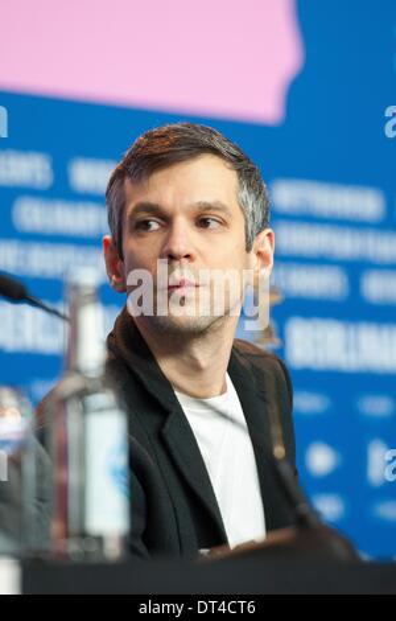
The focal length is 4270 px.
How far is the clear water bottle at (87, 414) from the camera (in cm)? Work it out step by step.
Opposite edges: (80, 268), (92, 558)
Physical size ≈ 24.5 cm
Size in the image = √((92 − 80)² + (558 − 268)²) = 290 px
Distance = focal length × physical size ÷ size in the image = 4270 × 24.5 ÷ 290 = 360.7 cm
